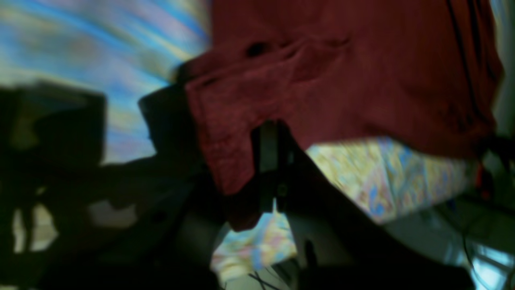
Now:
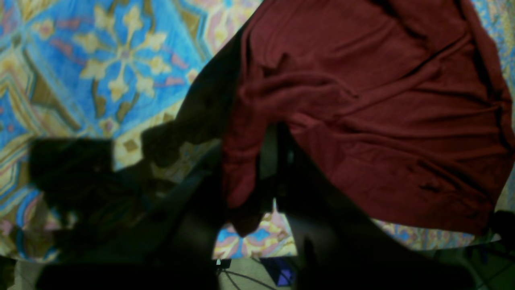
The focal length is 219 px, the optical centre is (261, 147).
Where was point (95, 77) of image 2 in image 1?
out of view
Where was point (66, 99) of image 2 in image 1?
out of view
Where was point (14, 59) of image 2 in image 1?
out of view
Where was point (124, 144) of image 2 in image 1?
moved
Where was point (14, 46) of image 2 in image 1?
out of view
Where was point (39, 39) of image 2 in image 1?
out of view
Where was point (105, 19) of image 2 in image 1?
out of view
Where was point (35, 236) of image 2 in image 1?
out of view
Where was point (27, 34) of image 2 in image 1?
out of view
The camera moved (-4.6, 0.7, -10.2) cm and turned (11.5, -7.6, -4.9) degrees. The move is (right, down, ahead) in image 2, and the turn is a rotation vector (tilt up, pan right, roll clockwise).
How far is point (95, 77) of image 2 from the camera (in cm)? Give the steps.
In image 1: out of view, so can't triangulate
Estimated depth ≈ 14.8 cm
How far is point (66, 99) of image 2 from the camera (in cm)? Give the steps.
In image 1: out of view, so can't triangulate
Estimated depth ≈ 14.2 cm
